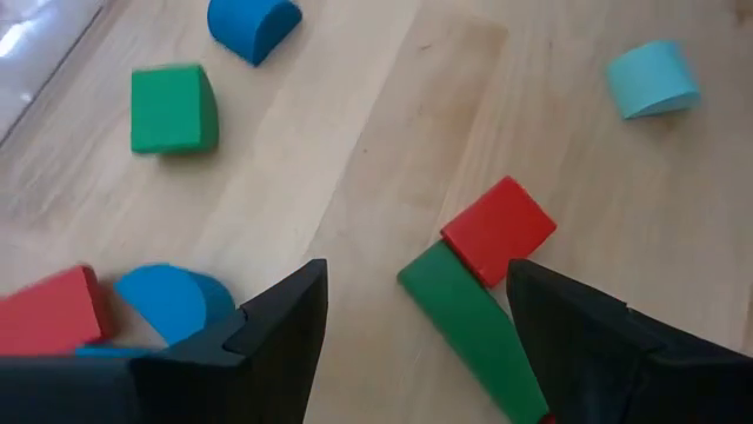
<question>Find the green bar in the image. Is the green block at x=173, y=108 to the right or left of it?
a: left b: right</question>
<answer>a</answer>
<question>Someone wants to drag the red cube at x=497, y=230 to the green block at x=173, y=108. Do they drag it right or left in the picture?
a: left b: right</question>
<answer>a</answer>
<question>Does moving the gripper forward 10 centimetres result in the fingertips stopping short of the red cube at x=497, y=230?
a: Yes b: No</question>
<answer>b</answer>
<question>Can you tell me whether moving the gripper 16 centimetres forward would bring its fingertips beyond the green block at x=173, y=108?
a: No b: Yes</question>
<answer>b</answer>
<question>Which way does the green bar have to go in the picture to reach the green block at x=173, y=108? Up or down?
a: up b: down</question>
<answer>a</answer>
